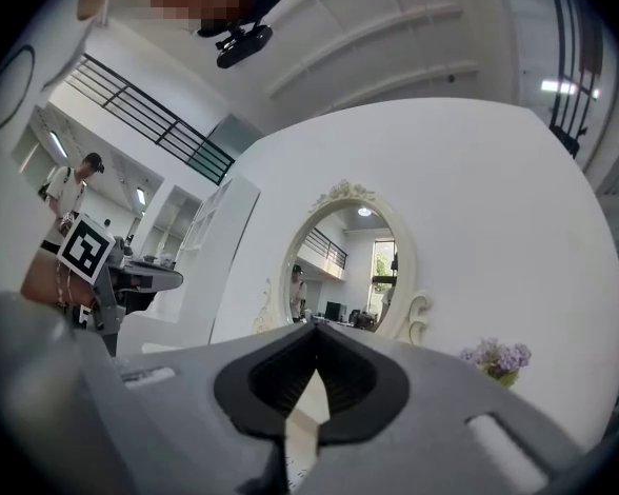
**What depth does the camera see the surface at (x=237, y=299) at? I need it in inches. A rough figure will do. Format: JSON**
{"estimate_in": 34}

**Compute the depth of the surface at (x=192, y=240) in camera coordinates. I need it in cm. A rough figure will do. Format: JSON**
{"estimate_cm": 131}

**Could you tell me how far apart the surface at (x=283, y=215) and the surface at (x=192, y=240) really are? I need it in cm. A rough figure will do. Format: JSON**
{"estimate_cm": 104}

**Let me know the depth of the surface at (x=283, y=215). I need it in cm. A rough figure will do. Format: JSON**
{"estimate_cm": 92}

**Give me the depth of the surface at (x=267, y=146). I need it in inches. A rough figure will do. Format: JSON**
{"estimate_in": 78}

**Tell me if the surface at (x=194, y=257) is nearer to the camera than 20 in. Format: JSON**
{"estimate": false}

